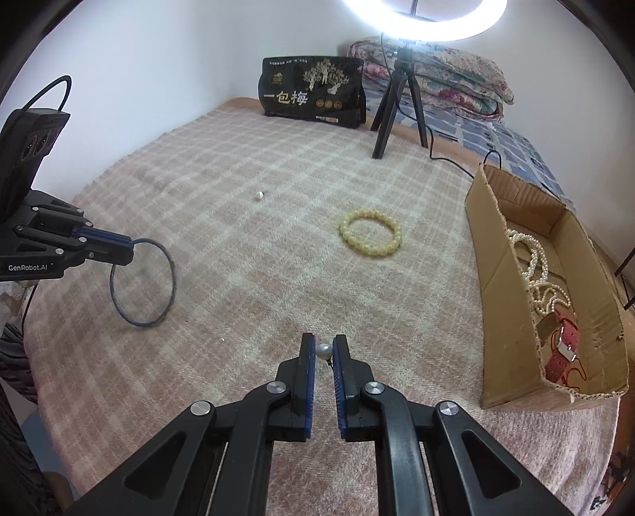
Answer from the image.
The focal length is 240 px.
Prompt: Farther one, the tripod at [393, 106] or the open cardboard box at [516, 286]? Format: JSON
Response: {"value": "tripod"}

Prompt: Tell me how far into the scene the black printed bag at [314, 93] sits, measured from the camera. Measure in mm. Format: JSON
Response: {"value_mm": 386}

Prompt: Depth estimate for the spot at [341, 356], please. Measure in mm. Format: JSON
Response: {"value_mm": 94}

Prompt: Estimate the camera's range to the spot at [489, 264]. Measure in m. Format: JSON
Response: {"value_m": 0.170}

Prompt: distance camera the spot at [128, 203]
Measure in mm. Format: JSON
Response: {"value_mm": 257}

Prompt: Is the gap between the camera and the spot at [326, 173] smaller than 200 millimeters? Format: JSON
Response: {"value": false}

